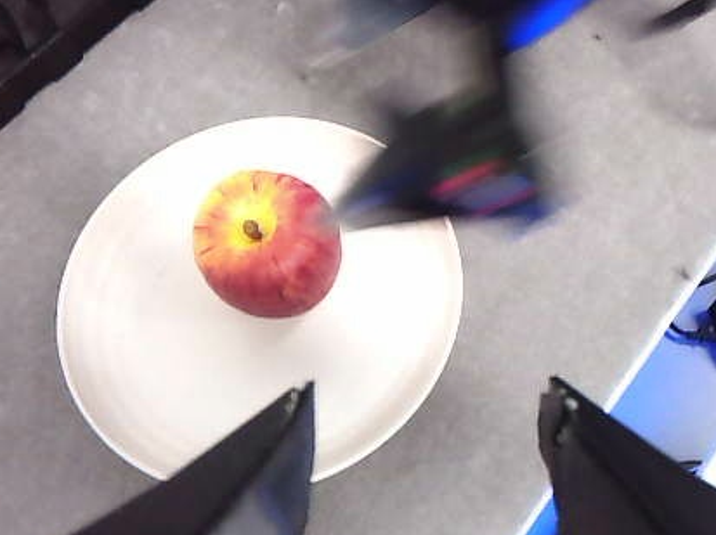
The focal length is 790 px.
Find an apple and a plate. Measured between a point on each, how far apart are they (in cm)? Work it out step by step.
Apple: at (267, 253), depth: about 34.6 cm
Plate: at (167, 367), depth: about 39.4 cm
Gap across the image: about 8.3 cm
Depth gap = 39.4 - 34.6 = 4.8 cm
Distance = sqrt(gap across the image^2 + depth gap^2) = sqrt(8.3^2 + 4.8^2) = 9.6 cm
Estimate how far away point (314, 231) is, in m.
0.360
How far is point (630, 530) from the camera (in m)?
0.091
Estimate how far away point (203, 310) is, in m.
0.407
